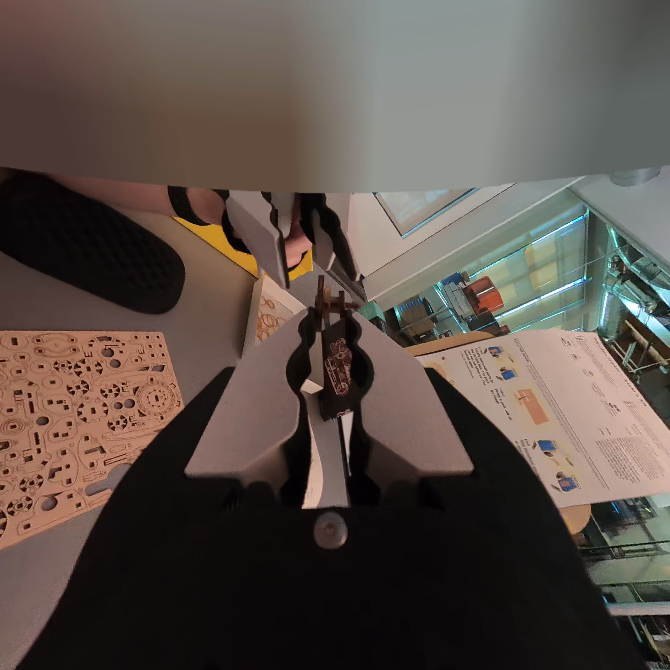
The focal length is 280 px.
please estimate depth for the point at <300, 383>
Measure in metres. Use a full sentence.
The point at <300, 383> sits 0.105 metres from the camera.
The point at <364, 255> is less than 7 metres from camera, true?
Yes.
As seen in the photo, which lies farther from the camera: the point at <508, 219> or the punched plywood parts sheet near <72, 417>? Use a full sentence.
Of the two, the point at <508, 219> and the punched plywood parts sheet near <72, 417>, the farther is the point at <508, 219>.
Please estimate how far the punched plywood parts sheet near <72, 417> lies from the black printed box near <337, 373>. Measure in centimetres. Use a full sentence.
The black printed box near <337, 373> lies at a distance from the punched plywood parts sheet near <72, 417> of about 39.1 centimetres.
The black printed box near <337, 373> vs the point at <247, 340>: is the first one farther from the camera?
Yes.
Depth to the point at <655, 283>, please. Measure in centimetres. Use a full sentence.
Looking through the camera, the point at <655, 283> is about 286.2 centimetres away.
